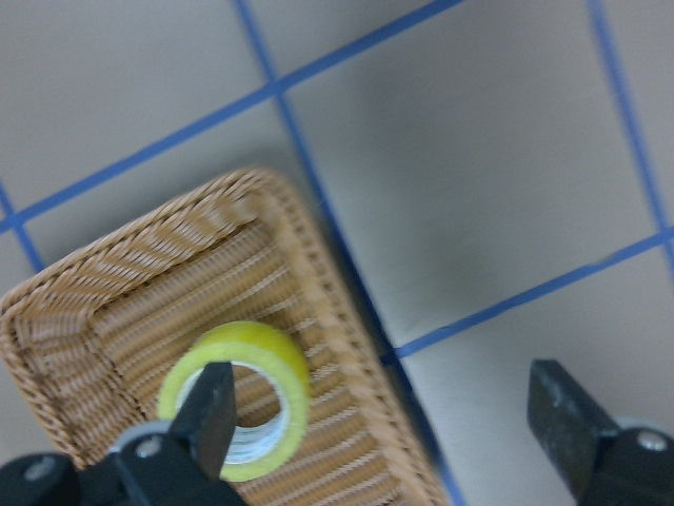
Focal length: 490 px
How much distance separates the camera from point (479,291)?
40.5 cm
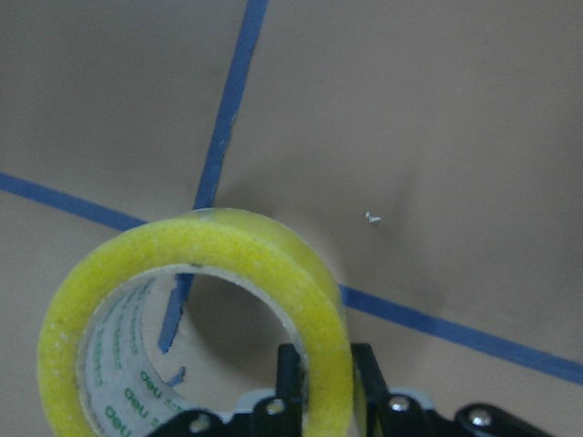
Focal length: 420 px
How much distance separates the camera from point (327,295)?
14.3 cm
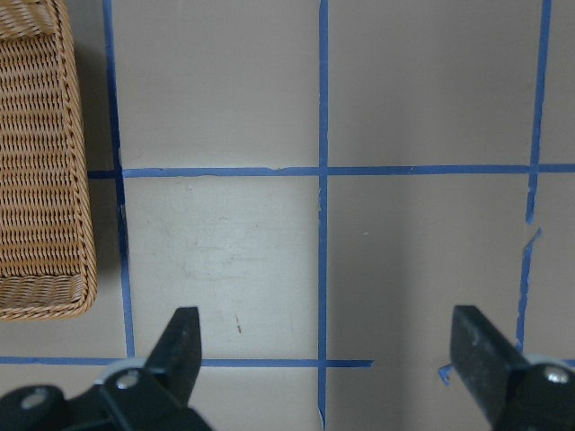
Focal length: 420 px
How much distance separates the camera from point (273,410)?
52.6 cm
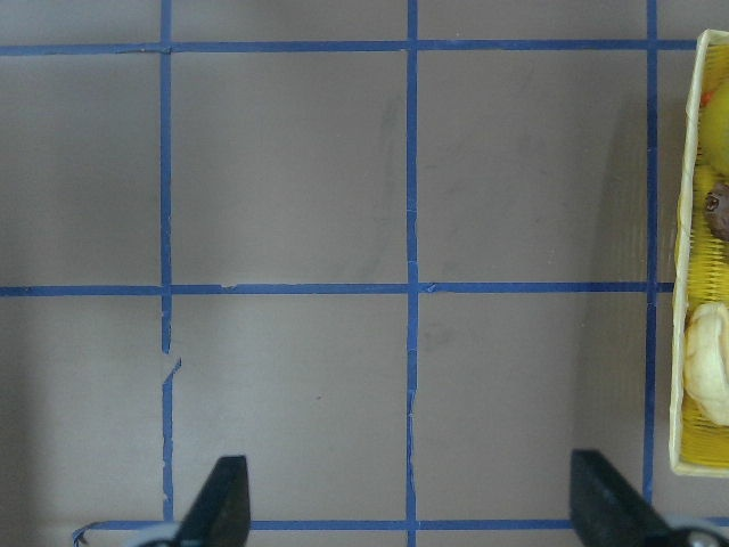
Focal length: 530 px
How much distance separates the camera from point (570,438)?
52.2 cm
